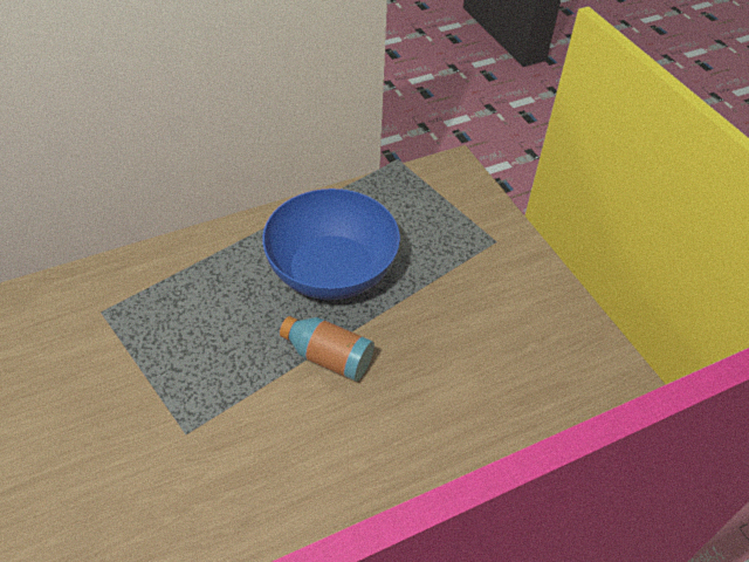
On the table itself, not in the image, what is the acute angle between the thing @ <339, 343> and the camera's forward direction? 65°.
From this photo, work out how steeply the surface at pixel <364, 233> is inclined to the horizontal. 48°.
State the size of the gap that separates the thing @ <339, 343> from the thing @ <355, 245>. 3 centimeters.
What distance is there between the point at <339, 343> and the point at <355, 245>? 22 centimeters.
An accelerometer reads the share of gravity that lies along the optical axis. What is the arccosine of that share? 40°.
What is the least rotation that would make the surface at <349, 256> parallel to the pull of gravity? 90°.
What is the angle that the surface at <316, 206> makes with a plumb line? 23°.
